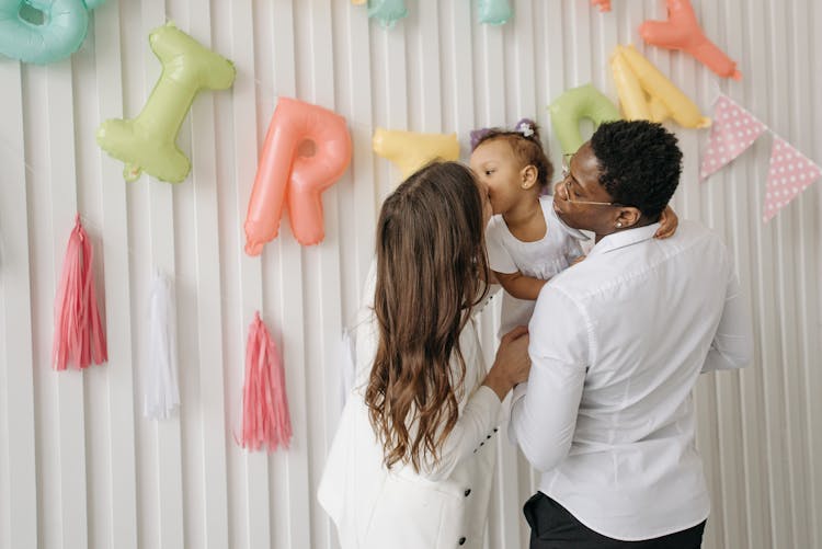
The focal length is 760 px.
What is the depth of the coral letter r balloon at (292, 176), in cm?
183.4
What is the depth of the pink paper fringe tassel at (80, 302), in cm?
167.0
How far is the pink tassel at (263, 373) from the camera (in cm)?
186.4
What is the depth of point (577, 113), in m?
2.172
